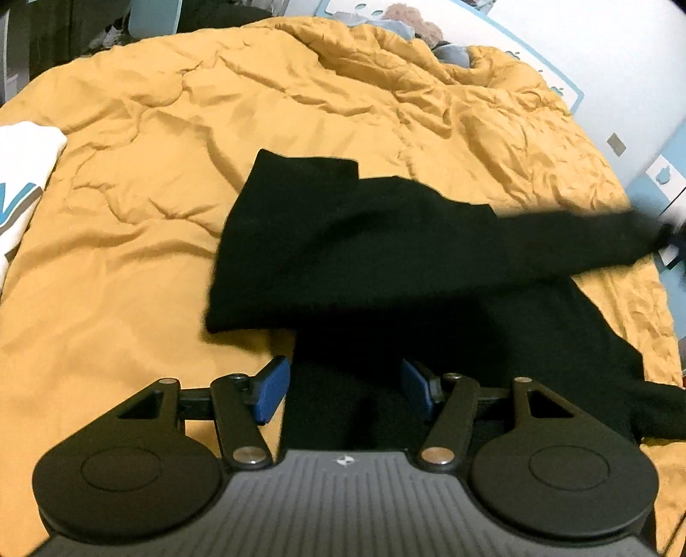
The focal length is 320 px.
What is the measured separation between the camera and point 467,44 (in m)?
1.27

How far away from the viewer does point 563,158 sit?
0.63m

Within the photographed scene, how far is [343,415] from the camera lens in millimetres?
172

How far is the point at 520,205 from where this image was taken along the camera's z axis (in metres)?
0.55

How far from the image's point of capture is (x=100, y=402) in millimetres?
127

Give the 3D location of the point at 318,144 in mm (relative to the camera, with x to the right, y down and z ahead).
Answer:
(-29, -170, 354)

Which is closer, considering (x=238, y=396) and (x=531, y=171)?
(x=238, y=396)

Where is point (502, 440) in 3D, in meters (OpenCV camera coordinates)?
(0.036, 0.035, 0.060)

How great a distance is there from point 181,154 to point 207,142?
34 mm

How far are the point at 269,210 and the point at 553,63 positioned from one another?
80.05 inches

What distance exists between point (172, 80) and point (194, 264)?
310 millimetres

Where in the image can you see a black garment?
(343, 239)

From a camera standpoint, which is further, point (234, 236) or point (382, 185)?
point (382, 185)

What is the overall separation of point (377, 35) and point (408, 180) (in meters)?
0.80

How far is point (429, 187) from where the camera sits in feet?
1.27

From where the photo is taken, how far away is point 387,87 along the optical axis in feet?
1.99

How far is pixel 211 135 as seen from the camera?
11.27 inches

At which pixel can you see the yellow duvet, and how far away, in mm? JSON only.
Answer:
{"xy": [150, 193], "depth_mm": 226}

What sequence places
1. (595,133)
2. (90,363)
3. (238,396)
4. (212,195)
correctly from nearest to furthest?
(238,396) → (90,363) → (212,195) → (595,133)
